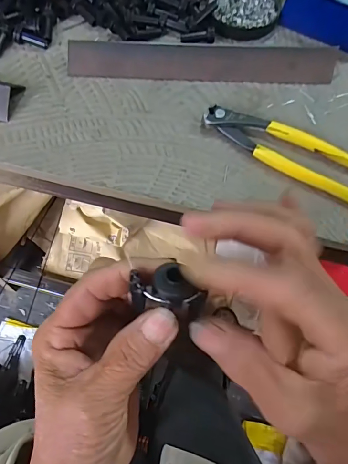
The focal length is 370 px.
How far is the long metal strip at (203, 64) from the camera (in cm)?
40.1
